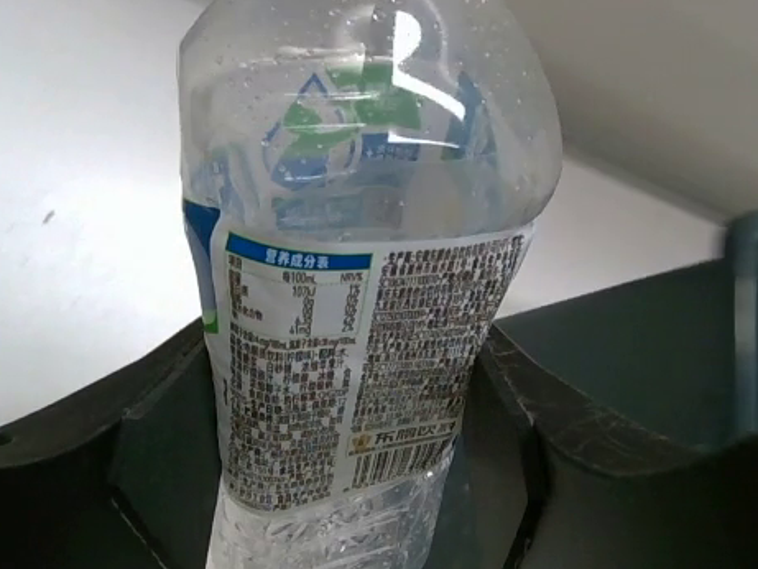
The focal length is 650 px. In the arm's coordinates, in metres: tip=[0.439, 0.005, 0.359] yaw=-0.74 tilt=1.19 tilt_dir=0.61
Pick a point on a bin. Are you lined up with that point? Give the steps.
Bin: at (742, 329)
Where the gripper would land if lowered vertically: (347, 325)
Offset right in the image: about 0.173 m
Offset up in the image: about 0.013 m
Image right, in the arm's axes = (cos(yaw), sin(yaw)) = (cos(-0.74), sin(-0.74)) = (0.738, -0.674)
Image up, in the arm's axes = (-sin(yaw), cos(yaw)) = (0.674, 0.738)
Move = offset right * image right + offset up * image up = 0.173 * (0.738, -0.674) + 0.013 * (0.674, 0.738) = (0.136, -0.107) m
New position = tip + move = (0.439, 0.005) + (0.136, -0.107) = (0.575, -0.102) m
Distance to move = sqrt(0.136^2 + (-0.107)^2) = 0.173 m
Lined up (within 0.02 m)? 0.173 >= 0.02, so no
